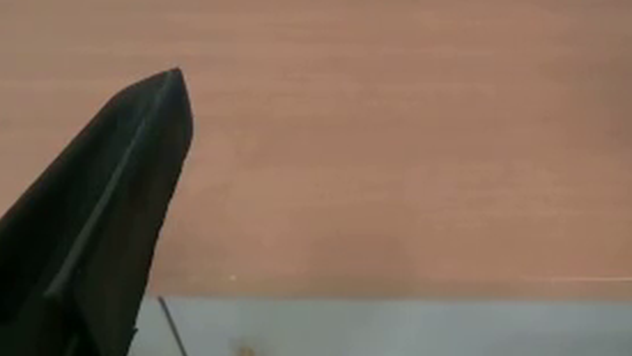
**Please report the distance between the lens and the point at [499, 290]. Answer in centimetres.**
The camera is 36.6 centimetres from the point at [499, 290].

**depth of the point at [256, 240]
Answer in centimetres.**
Depth: 39.8 centimetres.

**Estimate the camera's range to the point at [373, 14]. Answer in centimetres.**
Somewhere near 53.0 centimetres.

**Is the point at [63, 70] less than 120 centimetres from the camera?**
yes

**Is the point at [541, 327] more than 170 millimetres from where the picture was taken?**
yes

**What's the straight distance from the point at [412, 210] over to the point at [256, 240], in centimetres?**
Somewhere around 8.3 centimetres.

